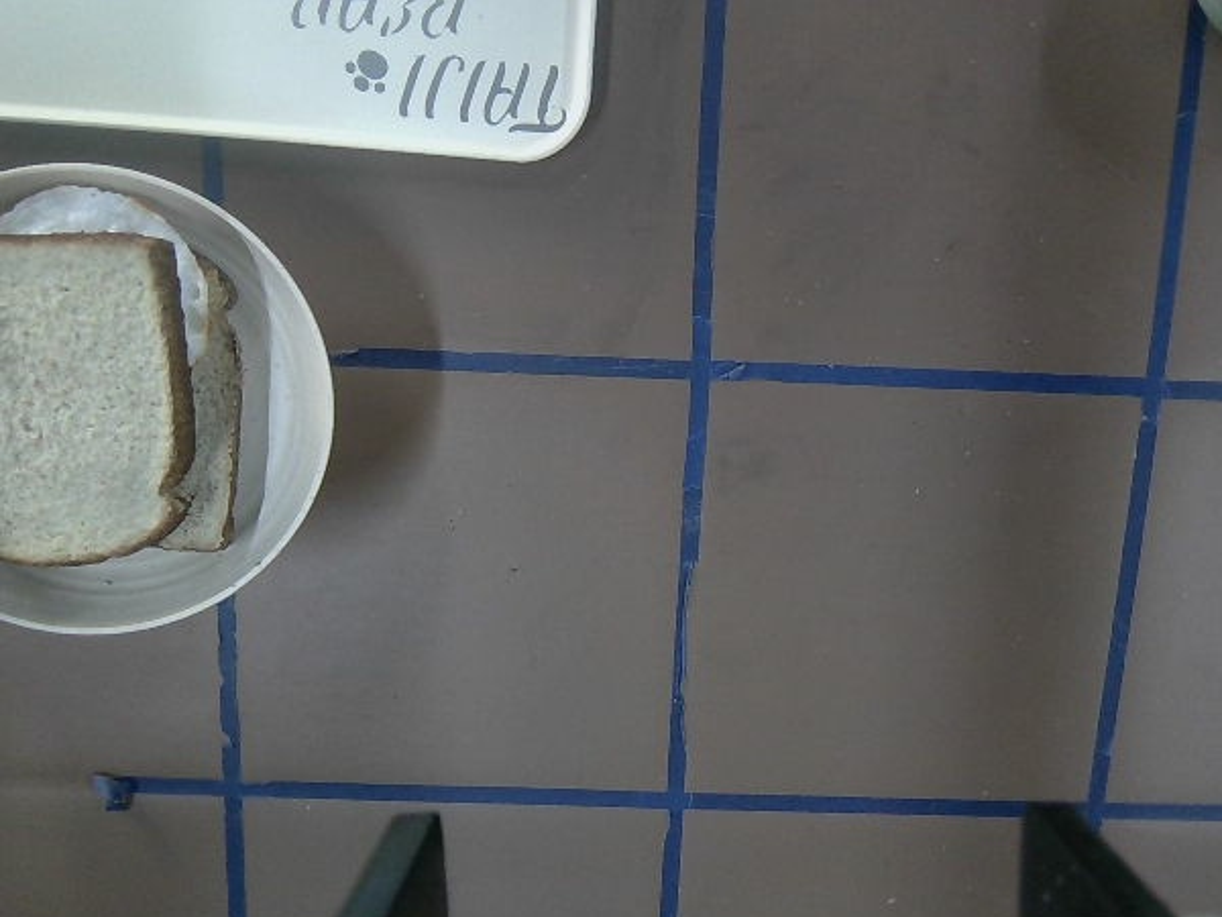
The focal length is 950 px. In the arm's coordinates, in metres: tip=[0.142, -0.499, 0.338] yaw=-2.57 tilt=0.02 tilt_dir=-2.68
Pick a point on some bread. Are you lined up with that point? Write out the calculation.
Bread: at (96, 400)
Where the gripper would land: (665, 523)
Gap right in the image ≈ -0.235 m
Gap up in the image ≈ 0.071 m
Image right, in the arm's axes = (cos(yaw), sin(yaw)) = (cos(-2.57), sin(-2.57)) = (-0.841, -0.541)
Image up, in the arm's axes = (-sin(yaw), cos(yaw)) = (0.541, -0.841)
Move = gap right × image right + gap up × image up = -0.235 × (-0.841, -0.541) + 0.071 × (0.541, -0.841) = (0.236, 0.067) m
Goal = tip + move = (0.142, -0.499) + (0.236, 0.067) = (0.378, -0.432) m
Length of the move = √(0.236² + 0.067²) = 0.245 m
Lined up (within 0.02 m)? 0.245 ≥ 0.02, so no
